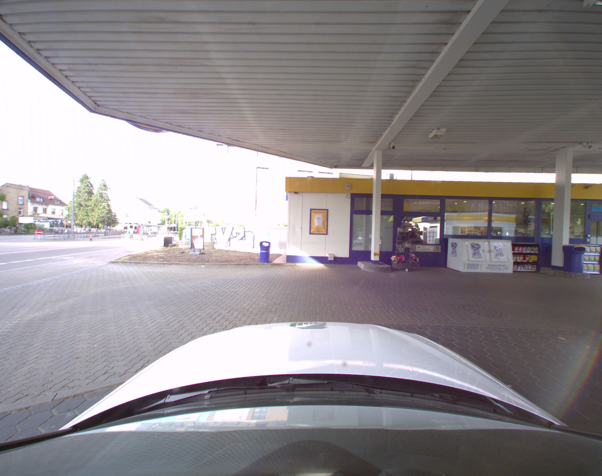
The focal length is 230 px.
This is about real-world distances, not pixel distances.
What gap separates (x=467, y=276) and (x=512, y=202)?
222 inches

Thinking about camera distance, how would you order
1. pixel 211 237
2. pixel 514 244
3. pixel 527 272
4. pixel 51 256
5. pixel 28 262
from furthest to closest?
1. pixel 211 237
2. pixel 51 256
3. pixel 28 262
4. pixel 514 244
5. pixel 527 272

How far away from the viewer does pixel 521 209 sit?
1218 cm

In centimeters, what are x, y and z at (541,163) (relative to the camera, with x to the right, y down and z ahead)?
(1044, -320, 997)

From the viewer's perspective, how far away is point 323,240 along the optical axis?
9376mm

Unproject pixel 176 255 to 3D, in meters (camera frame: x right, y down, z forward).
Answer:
(-7.20, 1.03, 12.59)

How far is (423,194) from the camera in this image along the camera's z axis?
9.13 meters

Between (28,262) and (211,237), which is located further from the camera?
(211,237)

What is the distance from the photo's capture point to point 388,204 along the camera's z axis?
9.38m

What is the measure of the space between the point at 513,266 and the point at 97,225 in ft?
323

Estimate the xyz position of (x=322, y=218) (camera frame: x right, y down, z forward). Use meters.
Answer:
(0.72, -0.73, 9.29)

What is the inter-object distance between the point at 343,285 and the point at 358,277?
986mm

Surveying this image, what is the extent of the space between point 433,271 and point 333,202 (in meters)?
4.54

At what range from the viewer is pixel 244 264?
9.47 metres

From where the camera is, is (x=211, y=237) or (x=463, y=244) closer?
(x=463, y=244)

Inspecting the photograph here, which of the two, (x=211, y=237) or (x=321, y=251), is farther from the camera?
(x=211, y=237)

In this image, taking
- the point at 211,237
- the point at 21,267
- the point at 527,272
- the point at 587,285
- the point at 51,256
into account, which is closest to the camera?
the point at 587,285

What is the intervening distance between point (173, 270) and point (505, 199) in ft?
44.6

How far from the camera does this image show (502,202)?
10216 mm

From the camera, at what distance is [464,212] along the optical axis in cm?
1411

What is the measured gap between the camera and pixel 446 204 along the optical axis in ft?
36.7

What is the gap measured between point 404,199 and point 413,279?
415 cm

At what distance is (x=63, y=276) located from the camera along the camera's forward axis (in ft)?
26.5
